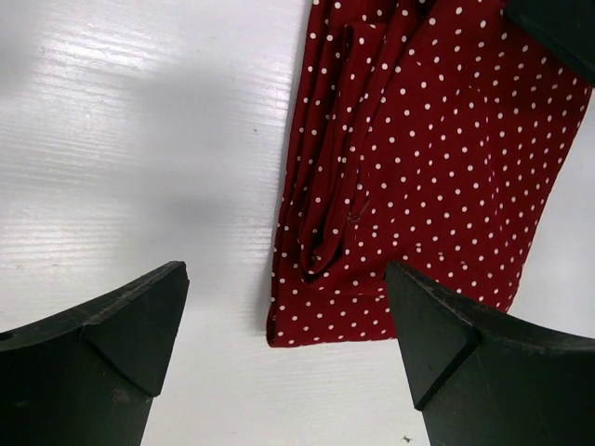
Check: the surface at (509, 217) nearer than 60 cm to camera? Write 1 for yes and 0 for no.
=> 1
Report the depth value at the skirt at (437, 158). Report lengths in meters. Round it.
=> 0.23 m from the camera.
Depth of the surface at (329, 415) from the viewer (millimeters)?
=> That's 302 mm.
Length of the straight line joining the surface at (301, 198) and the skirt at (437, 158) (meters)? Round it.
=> Approximately 0.09 m.
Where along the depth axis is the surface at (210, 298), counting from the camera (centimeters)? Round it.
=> Around 23 cm.
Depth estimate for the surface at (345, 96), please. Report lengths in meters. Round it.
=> Looks like 0.19 m.
